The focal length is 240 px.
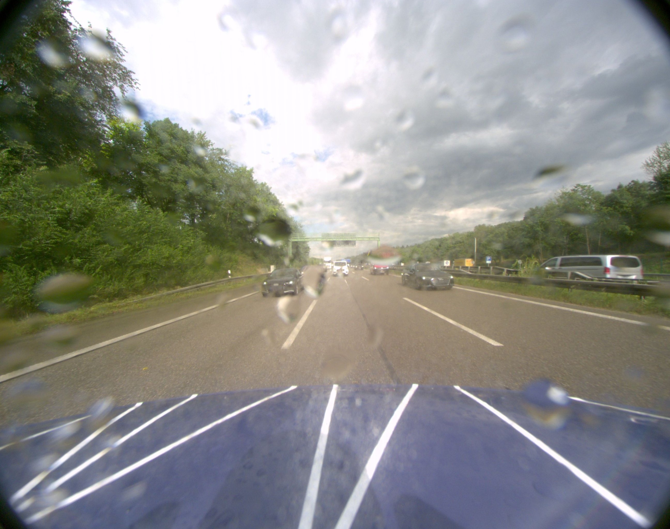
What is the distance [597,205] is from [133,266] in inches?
2492

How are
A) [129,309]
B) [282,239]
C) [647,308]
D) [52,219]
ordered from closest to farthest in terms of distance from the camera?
[647,308] < [129,309] < [52,219] < [282,239]

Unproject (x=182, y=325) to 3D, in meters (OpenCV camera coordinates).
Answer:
(-4.53, 1.71, 6.91)

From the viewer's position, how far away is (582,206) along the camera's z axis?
40689 mm

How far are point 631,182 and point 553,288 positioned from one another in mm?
70083

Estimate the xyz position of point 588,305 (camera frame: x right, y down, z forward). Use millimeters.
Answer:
(7811, 1190, 7295)

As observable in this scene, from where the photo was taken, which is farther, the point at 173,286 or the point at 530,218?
the point at 530,218

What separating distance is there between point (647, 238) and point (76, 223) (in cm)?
8516

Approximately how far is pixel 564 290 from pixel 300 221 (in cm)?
6974

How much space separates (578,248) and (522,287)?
303 ft

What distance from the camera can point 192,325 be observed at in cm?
696

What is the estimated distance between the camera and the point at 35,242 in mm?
9168

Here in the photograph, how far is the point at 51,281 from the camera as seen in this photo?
360 inches

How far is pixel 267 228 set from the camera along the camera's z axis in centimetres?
3963

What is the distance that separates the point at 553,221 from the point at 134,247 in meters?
71.8

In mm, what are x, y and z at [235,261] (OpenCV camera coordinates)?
(-11616, -653, 26992)

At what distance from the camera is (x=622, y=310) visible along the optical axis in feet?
21.1

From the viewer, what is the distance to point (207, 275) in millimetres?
19570

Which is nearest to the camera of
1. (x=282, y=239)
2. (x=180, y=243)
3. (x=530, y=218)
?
(x=180, y=243)

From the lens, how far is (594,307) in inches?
279

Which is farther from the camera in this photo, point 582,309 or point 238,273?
point 238,273

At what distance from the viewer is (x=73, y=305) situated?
32.0 ft

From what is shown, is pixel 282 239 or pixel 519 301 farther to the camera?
pixel 282 239
